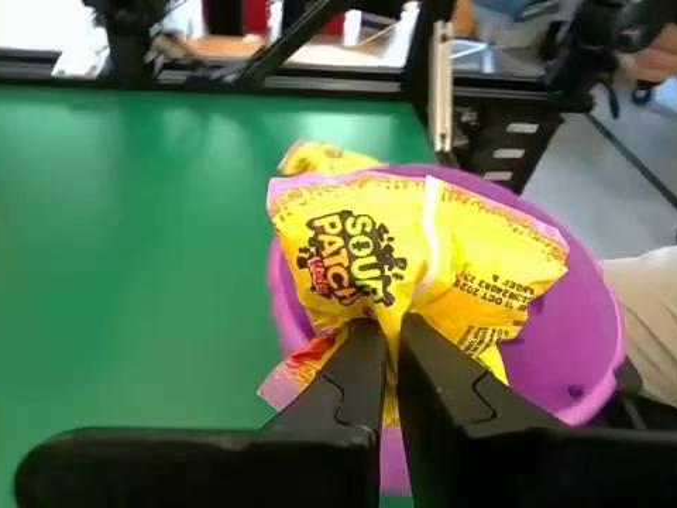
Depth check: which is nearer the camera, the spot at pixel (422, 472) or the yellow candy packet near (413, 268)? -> The spot at pixel (422, 472)
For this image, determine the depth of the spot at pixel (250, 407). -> 30.2 cm
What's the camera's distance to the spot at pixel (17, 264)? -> 35.1 cm
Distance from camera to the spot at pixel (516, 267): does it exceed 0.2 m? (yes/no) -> No
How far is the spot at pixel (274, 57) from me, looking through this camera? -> 54.8 cm
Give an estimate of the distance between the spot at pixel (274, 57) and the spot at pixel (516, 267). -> 51.0 cm
